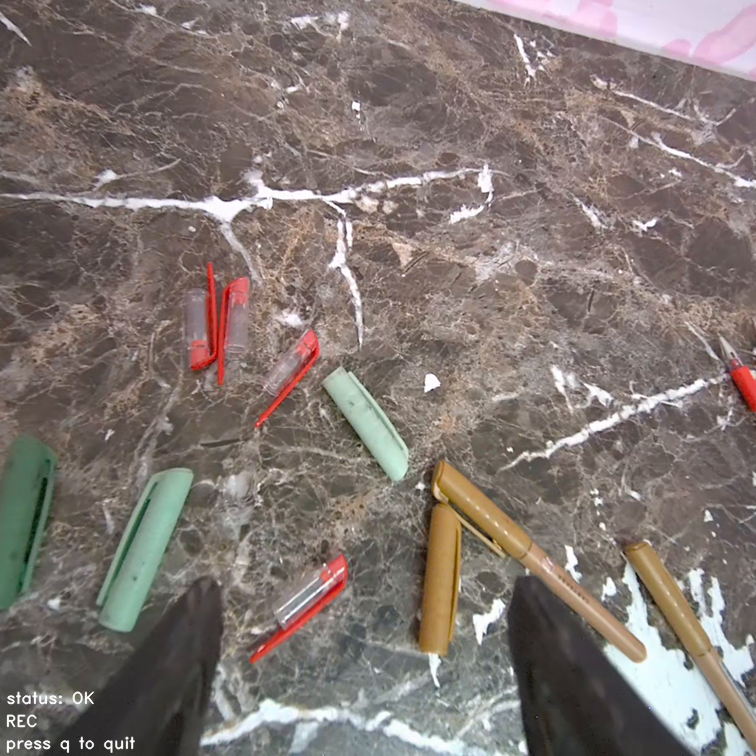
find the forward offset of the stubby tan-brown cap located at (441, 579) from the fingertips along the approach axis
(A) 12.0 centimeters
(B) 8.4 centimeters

(B) 8.4 centimeters

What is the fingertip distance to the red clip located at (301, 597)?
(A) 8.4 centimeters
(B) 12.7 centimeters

(B) 12.7 centimeters

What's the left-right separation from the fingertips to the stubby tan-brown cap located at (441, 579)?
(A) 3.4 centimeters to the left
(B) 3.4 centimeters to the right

(B) 3.4 centimeters to the right

